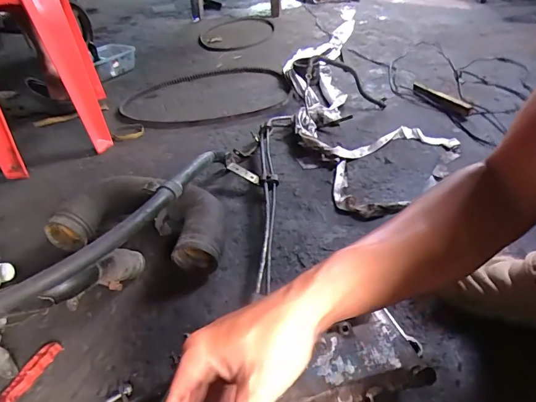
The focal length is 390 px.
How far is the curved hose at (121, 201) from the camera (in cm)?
73.0
